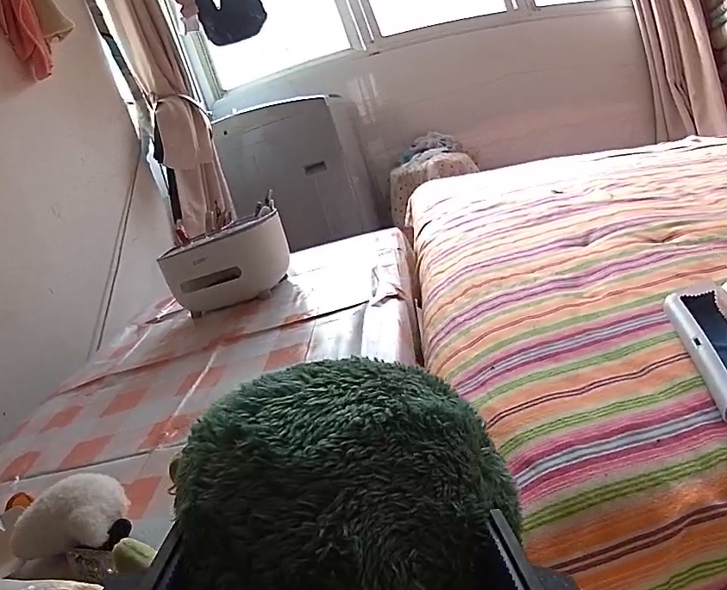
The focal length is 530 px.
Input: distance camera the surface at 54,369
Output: 99.5 centimeters
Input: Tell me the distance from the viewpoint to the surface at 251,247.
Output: 80.9 centimeters
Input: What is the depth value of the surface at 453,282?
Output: 66.6 centimeters
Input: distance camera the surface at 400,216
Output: 237.6 centimeters
